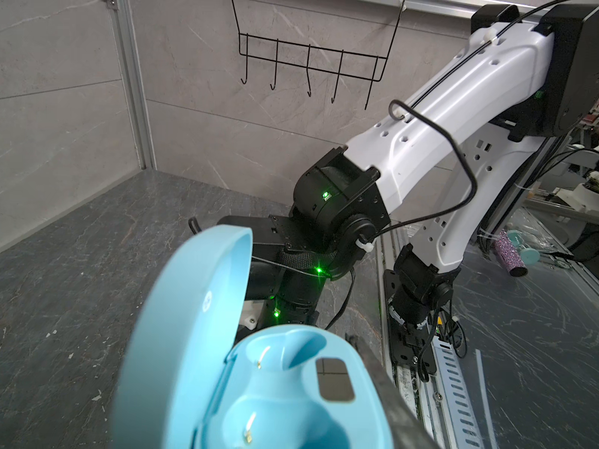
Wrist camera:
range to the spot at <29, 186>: 50 centimetres
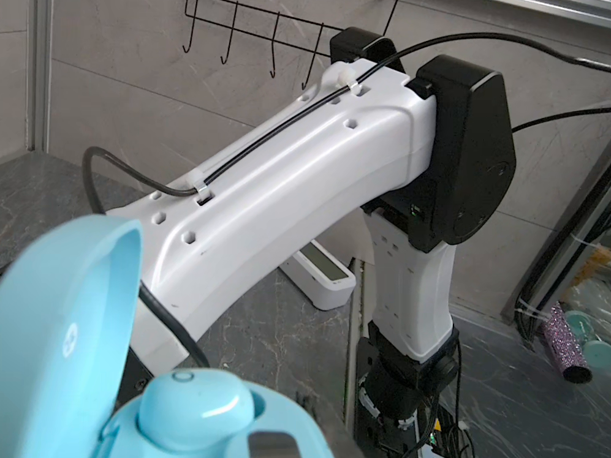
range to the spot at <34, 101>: 76 centimetres
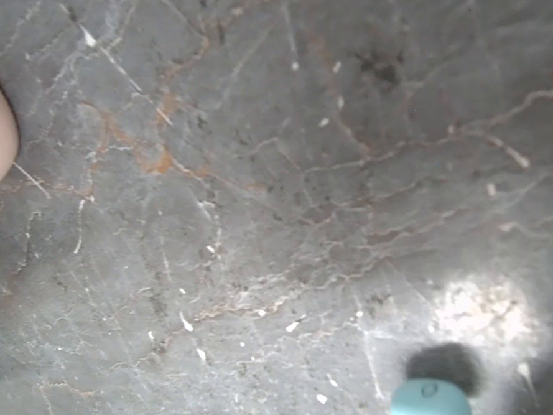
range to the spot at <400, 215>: 10 centimetres
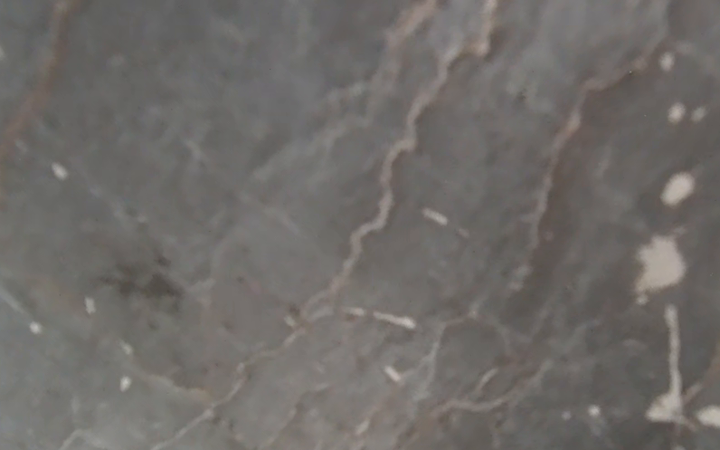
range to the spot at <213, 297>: 8 centimetres
